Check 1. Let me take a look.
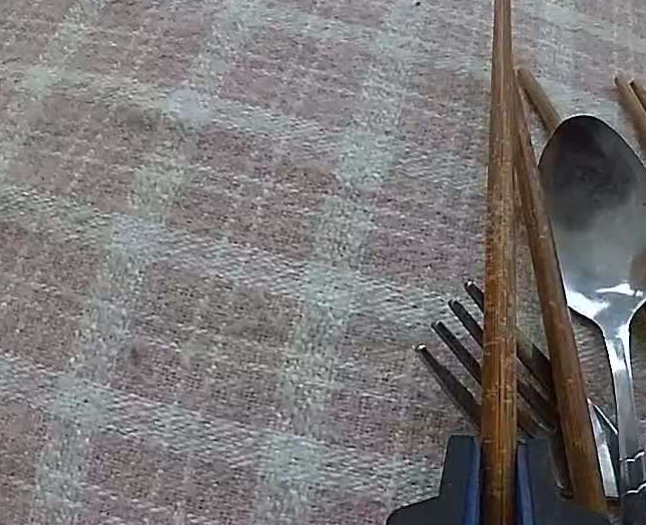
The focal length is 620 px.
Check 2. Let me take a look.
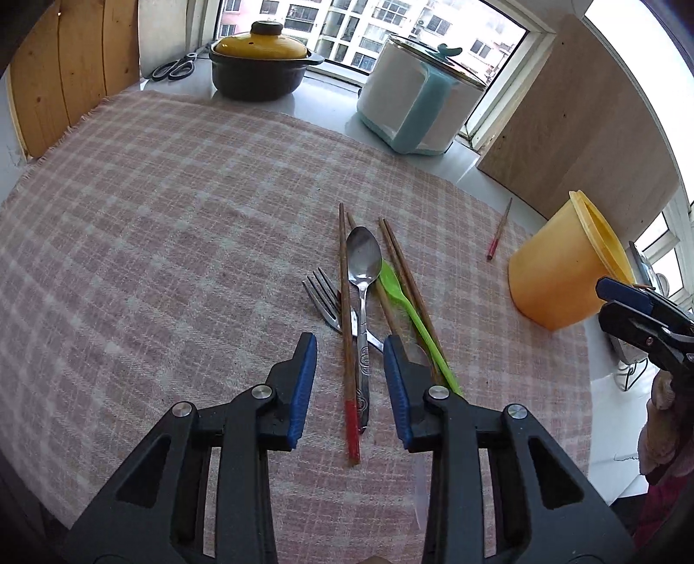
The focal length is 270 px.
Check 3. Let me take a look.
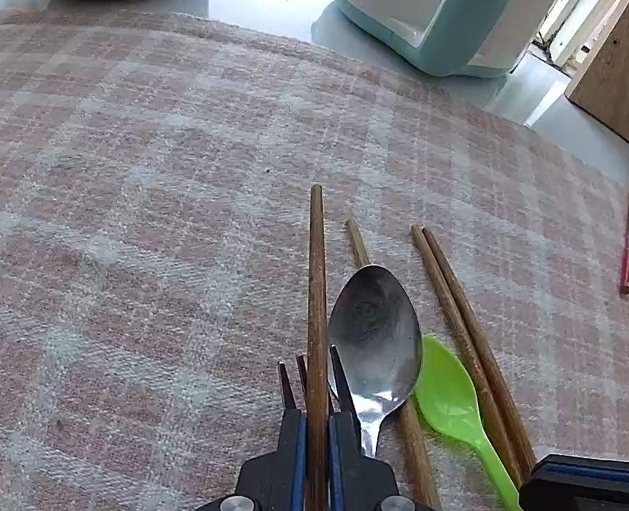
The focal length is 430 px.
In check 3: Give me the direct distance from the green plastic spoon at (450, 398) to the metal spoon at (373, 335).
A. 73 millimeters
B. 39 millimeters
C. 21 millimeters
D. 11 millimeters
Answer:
B.
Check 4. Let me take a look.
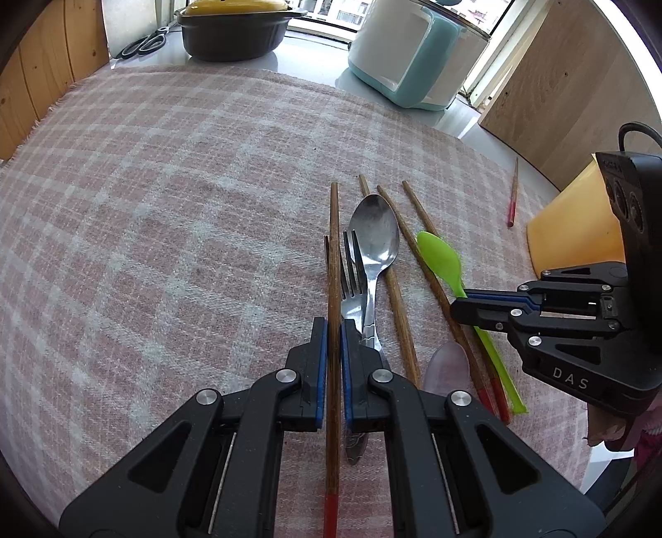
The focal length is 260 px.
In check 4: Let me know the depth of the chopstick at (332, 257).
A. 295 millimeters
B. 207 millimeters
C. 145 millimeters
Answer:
C.
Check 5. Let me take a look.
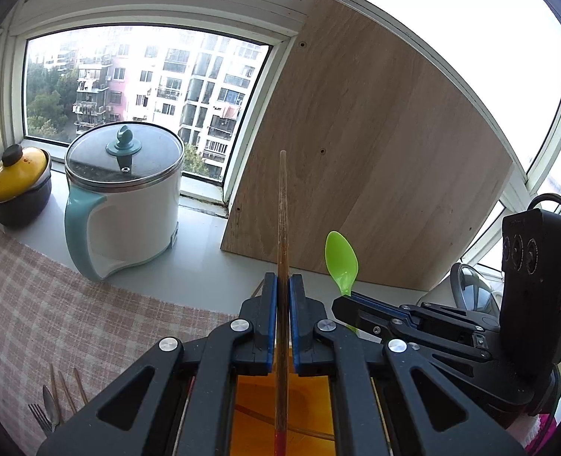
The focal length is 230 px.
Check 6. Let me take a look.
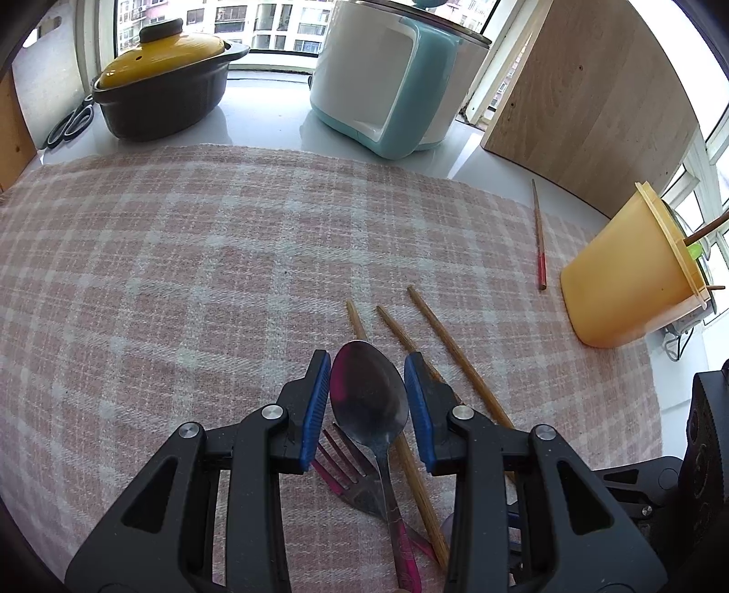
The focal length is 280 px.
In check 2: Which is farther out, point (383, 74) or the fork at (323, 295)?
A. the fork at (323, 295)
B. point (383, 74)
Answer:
B.
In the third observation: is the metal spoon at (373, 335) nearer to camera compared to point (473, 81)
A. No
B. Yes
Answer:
B.
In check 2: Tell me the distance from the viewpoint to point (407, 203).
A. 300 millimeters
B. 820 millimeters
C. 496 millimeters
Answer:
A.
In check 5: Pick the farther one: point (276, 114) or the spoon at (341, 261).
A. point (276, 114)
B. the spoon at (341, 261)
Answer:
A.
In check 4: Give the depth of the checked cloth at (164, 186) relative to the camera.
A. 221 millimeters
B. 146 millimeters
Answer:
B.
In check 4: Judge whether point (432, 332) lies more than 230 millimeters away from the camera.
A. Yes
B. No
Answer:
B.
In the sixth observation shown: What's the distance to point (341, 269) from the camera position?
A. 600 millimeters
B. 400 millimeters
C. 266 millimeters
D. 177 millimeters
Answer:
D.
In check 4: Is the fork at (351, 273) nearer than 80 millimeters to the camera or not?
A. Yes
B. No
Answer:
B.
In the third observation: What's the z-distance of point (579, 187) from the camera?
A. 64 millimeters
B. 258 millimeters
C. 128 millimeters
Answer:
B.
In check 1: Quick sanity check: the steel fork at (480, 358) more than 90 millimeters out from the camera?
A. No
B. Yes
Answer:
B.
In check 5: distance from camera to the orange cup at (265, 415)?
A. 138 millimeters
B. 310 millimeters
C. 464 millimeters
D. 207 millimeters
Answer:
D.
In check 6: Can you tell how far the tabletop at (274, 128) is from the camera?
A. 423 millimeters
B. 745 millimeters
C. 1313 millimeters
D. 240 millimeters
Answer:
D.
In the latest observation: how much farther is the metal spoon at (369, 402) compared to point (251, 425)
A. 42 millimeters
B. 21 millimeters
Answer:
A.
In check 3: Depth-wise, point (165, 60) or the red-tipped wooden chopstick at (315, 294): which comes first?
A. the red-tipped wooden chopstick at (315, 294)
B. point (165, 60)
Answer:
A.
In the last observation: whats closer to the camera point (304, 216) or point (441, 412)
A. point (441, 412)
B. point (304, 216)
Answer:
A.
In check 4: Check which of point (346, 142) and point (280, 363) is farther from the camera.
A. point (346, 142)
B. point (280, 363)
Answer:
A.
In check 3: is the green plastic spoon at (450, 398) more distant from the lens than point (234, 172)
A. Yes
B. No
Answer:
B.
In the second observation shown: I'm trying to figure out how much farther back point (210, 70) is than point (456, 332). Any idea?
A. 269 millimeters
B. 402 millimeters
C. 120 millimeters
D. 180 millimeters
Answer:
C.
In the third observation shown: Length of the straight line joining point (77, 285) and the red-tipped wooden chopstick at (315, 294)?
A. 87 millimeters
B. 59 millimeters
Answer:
A.
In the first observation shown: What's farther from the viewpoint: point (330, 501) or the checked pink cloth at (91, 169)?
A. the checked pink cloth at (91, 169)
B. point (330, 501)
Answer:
A.
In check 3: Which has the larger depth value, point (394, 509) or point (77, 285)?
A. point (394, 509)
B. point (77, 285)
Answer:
B.
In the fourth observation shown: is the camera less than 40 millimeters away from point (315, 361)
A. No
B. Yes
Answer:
A.
